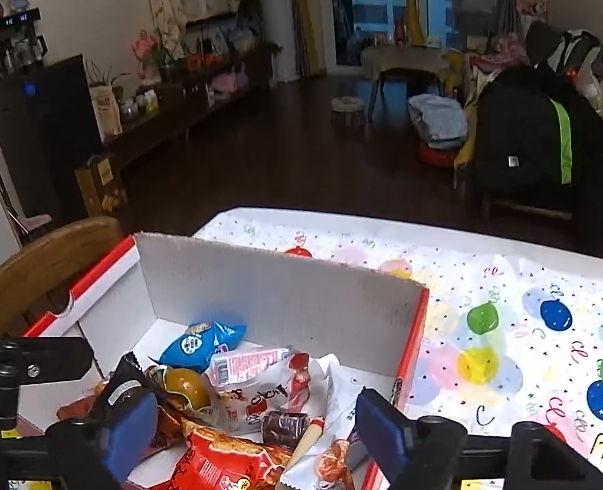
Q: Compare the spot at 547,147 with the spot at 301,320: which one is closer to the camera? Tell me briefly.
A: The nearer one is the spot at 301,320.
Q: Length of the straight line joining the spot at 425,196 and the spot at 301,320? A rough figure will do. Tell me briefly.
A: 1.9m
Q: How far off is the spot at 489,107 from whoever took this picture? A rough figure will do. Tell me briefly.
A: Roughly 1.7m from the viewpoint.
